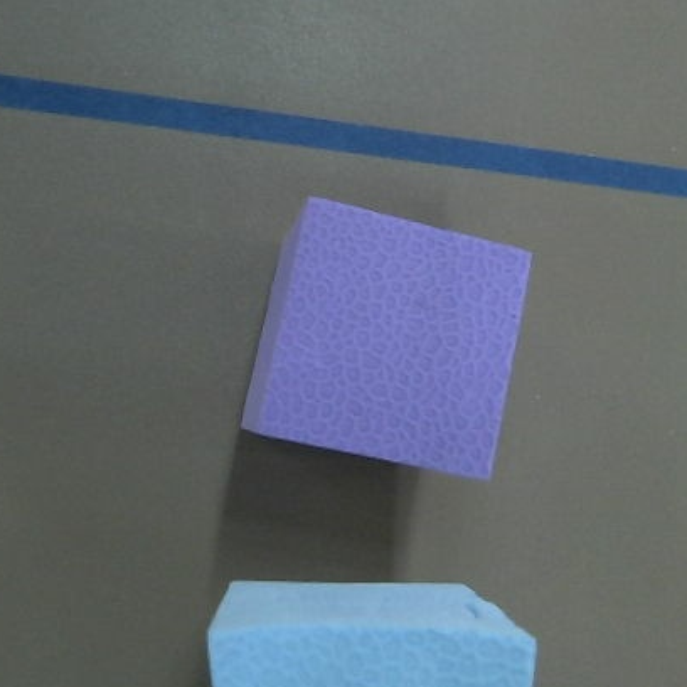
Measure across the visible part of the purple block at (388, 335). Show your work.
Physical size ≈ 6.1 cm
Endpoints: (364, 455), (413, 221)
Apparent size = √((413 - 364)² + (455 - 221)²) = 239 px
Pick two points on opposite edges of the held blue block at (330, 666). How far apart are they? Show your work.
Physical size ≈ 6.3 cm
Endpoints: (207, 666), (536, 666)
Apparent size = 536 - 207 = 329 px
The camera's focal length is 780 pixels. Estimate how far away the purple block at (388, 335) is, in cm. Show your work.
Depth = focal length · physical size / apparent size = 780 · 6.1 / 239 = 19.9 cm
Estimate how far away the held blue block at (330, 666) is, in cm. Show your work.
Depth = focal length · physical size / apparent size = 780 · 6.3 / 329 = 14.9 cm
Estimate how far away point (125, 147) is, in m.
0.25
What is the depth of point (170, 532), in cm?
24.3
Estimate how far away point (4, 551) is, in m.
0.24
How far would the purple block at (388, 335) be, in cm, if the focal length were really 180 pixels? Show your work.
Depth = focal length · physical size / apparent size = 180 · 6.1 / 239 = 4.6 cm
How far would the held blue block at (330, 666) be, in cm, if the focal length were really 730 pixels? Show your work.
Depth = focal length · physical size / apparent size = 730 · 6.3 / 329 = 14.0 cm
